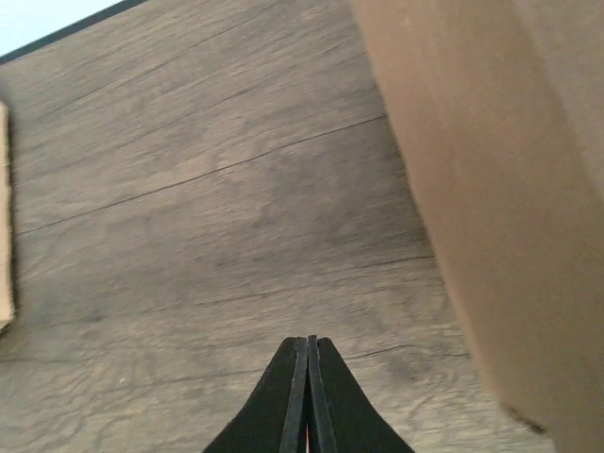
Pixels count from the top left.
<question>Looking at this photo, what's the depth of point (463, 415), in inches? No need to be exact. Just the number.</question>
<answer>6</answer>
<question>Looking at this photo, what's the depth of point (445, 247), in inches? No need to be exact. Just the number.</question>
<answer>7</answer>
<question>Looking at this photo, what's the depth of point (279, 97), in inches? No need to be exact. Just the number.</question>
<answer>9</answer>
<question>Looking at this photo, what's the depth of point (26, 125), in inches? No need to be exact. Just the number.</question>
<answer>12</answer>
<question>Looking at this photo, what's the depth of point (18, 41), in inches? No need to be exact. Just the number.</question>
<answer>14</answer>
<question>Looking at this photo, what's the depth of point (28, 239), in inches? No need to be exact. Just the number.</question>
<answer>10</answer>
